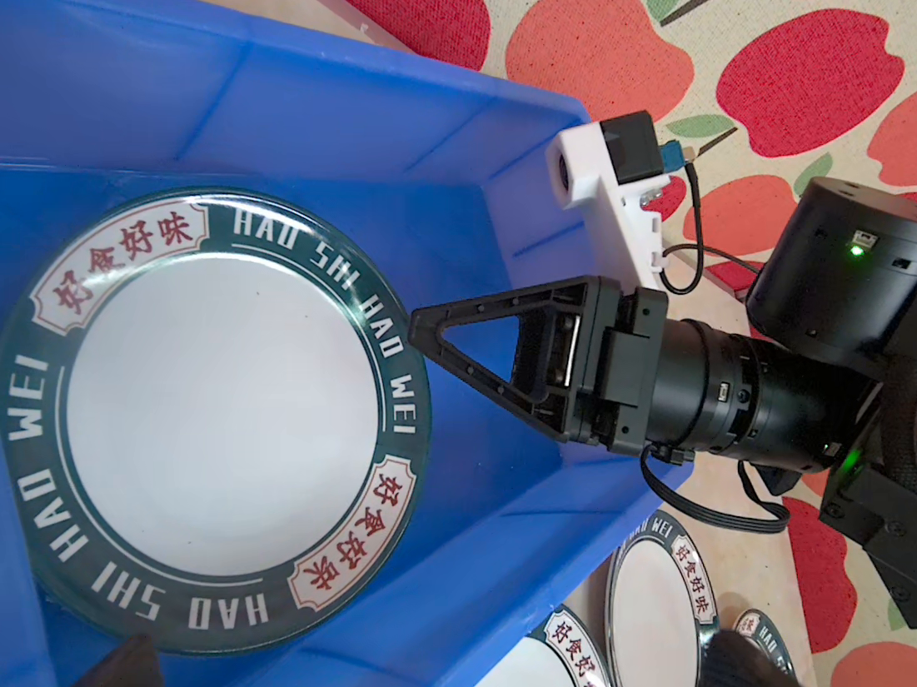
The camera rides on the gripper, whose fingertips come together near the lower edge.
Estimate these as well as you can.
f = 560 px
am I lined up on the round white dark-rimmed plate at pixel <210, 391> to within 47 mm
(yes/no) No
Distance from the jaw tips to the blue bin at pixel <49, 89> along the approach axis? 146 mm
Calculate the tool-frame translation, excluding approach, that aligns the gripper with the blue bin. Left by 129 mm, then up by 73 mm
If the hand keeps moving straight where it points, how far until the fingertips are level with the round white dark-rimmed plate at pixel <210, 391>? 150 mm
